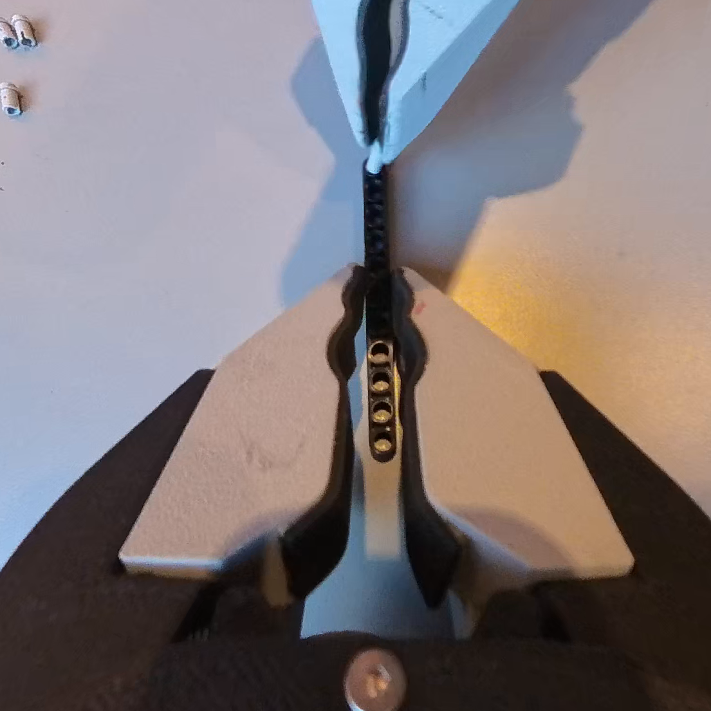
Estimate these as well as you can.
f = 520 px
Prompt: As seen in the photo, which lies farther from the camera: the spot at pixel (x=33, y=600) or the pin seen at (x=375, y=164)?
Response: pin seen at (x=375, y=164)

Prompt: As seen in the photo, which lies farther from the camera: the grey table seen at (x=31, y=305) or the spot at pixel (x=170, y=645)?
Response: grey table seen at (x=31, y=305)

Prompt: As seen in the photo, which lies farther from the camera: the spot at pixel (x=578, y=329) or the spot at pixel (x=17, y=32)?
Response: spot at pixel (x=17, y=32)

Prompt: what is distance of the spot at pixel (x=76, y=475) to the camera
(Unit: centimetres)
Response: 15.5

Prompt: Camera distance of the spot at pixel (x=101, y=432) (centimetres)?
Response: 15.6

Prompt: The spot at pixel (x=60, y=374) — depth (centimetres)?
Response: 16.1

